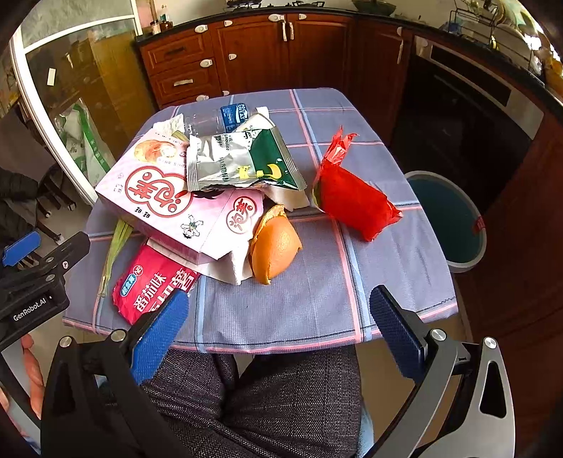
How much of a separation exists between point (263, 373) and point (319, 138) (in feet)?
1.304

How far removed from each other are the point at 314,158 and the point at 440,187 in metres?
0.318

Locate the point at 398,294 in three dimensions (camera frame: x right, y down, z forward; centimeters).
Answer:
(13.3, 7.5, 21.7)

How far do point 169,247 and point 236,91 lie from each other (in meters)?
1.248

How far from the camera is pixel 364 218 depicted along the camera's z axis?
9.39 inches

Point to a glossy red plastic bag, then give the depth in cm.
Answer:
(353, 201), 23.4 cm

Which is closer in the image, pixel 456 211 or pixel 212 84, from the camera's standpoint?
pixel 456 211

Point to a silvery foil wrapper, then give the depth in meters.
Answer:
(239,162), 0.249 meters

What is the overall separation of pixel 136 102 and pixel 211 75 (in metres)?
0.479

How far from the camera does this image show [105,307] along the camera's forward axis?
214 mm

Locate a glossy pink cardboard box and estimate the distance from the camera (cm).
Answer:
(168, 197), 21.4 cm

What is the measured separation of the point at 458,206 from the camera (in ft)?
1.260

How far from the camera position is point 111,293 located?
0.226m

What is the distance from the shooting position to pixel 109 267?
20.0 centimetres

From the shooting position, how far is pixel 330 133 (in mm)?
397

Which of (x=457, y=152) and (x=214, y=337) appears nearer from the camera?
(x=214, y=337)

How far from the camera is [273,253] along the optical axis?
0.747 feet

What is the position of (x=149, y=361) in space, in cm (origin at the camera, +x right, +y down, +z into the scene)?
(-5.2, 5.3, 6.3)

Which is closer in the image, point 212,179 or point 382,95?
point 212,179

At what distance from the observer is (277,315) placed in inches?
8.44
